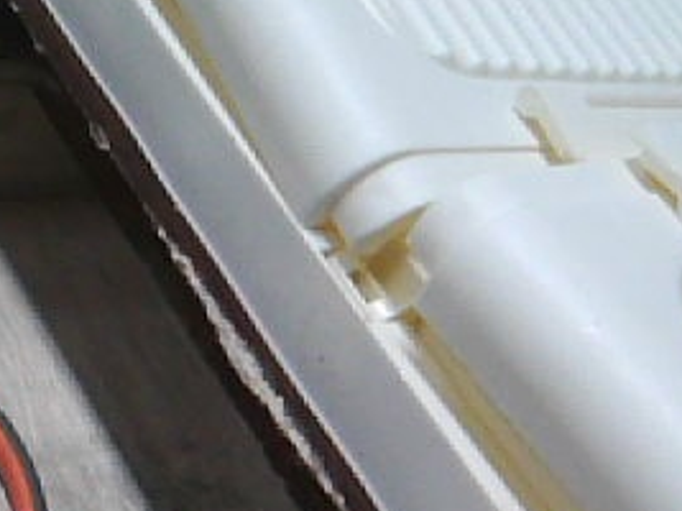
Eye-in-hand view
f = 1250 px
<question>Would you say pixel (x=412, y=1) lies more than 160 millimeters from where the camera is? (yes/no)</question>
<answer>yes</answer>
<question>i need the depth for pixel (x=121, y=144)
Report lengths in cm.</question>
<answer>It's 31.8 centimeters away.</answer>
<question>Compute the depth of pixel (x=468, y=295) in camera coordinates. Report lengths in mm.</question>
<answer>Looks like 246 millimeters.</answer>
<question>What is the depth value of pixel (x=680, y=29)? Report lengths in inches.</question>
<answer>Around 15.5 inches.</answer>
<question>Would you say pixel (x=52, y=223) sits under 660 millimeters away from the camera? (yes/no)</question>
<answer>yes</answer>
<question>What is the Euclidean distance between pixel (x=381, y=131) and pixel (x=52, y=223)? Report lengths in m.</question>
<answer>Close to 0.172 meters.</answer>
